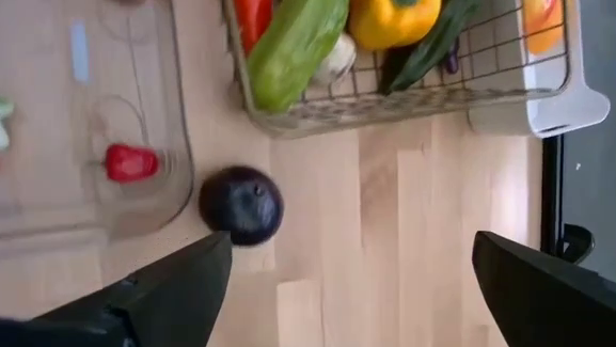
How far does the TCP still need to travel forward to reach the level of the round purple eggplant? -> 0.146 m.
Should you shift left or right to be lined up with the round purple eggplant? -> Left, as far as I can tell.
